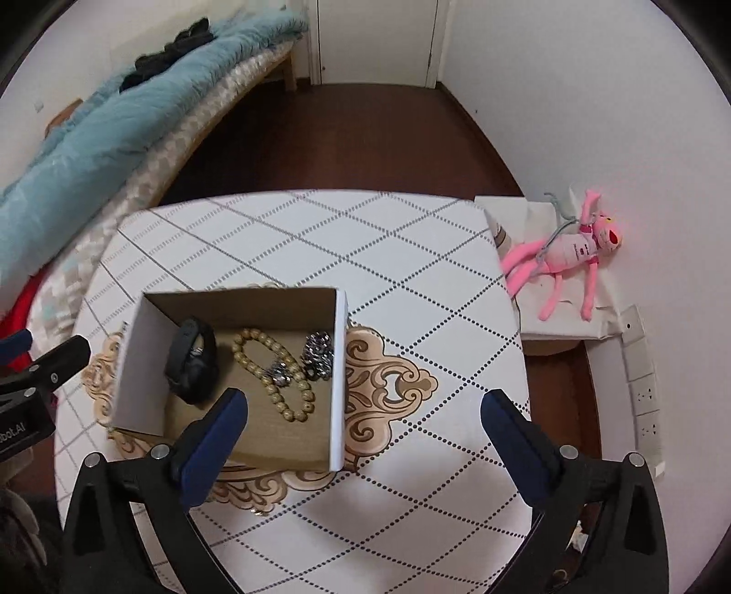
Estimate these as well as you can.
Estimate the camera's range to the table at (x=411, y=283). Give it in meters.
0.274 m or so.

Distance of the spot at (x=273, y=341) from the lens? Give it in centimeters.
Its depth is about 23.5 cm.

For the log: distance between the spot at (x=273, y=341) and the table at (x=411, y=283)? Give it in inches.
I'd say 5.5 in.

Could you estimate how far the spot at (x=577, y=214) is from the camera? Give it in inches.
Close to 21.7 in.

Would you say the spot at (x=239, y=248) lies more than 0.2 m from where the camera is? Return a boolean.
true

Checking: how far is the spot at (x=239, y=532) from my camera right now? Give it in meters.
0.164 m.

